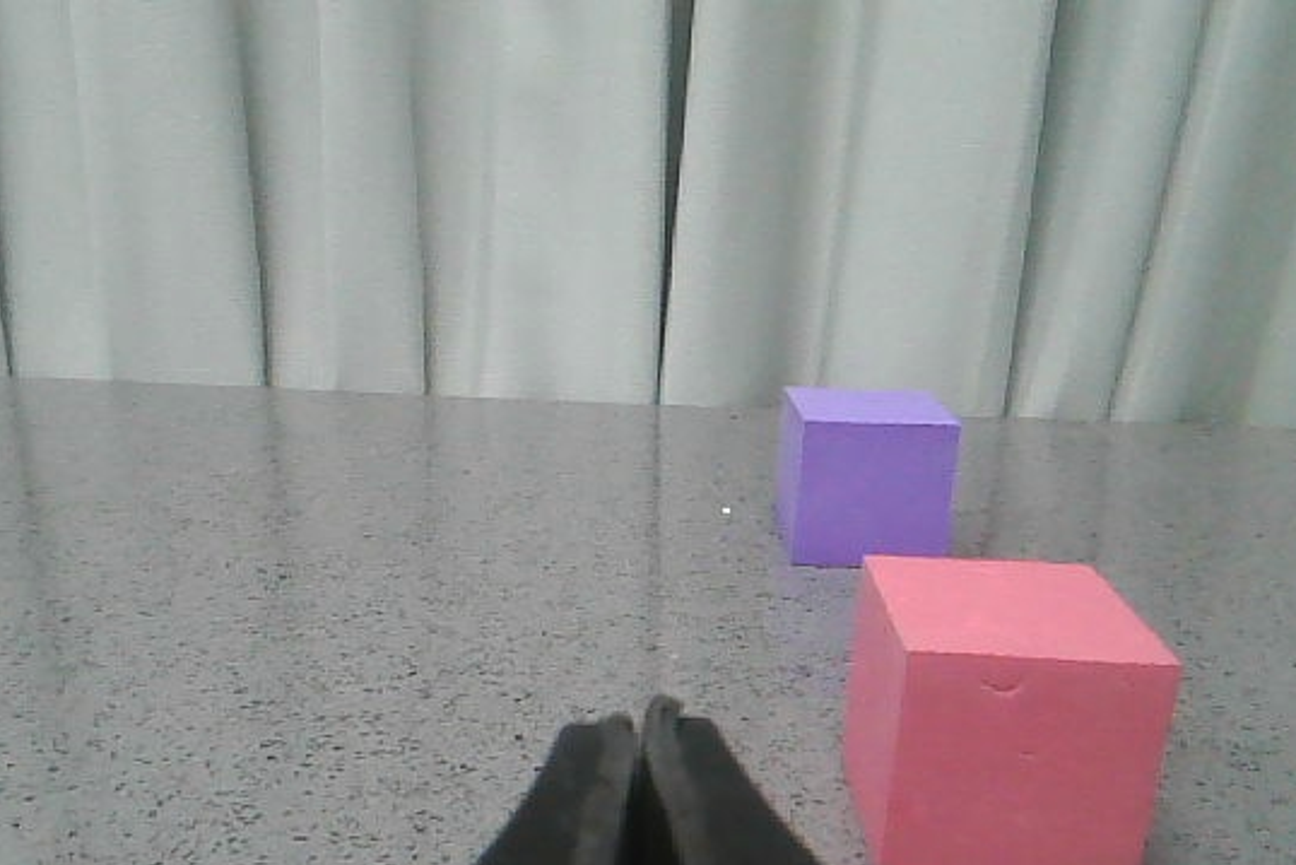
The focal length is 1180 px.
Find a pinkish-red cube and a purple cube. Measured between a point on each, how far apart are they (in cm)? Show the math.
Pinkish-red cube: pixel (1008, 721), depth ≈ 26.1 cm
Purple cube: pixel (866, 473), depth ≈ 45.8 cm
Offset across the image ≈ 6.4 cm
Depth offset = 45.8 − 26.1 = 19.7 cm
Total distance = √(offset across the image² + depth offset²) = √(6.4² + 19.7²) = 20.7 cm
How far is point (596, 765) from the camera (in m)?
0.107
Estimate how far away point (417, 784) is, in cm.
31.0
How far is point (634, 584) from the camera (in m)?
0.449
